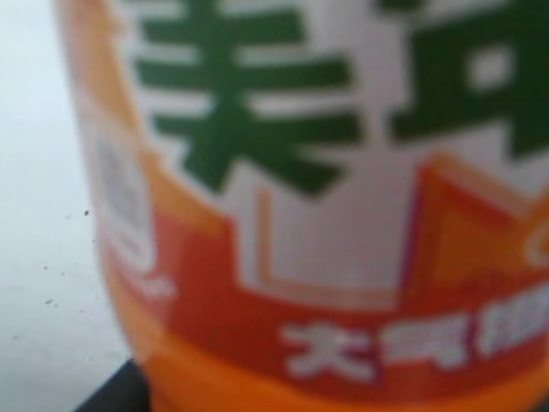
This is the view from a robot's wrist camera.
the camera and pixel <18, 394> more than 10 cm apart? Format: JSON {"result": true}
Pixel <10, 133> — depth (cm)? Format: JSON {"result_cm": 23.7}
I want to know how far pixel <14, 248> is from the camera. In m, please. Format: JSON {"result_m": 0.212}
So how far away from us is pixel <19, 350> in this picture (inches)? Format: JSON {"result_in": 7.5}
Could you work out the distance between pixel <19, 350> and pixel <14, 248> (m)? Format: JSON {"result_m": 0.038}
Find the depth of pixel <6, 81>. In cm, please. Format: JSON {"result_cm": 24.6}
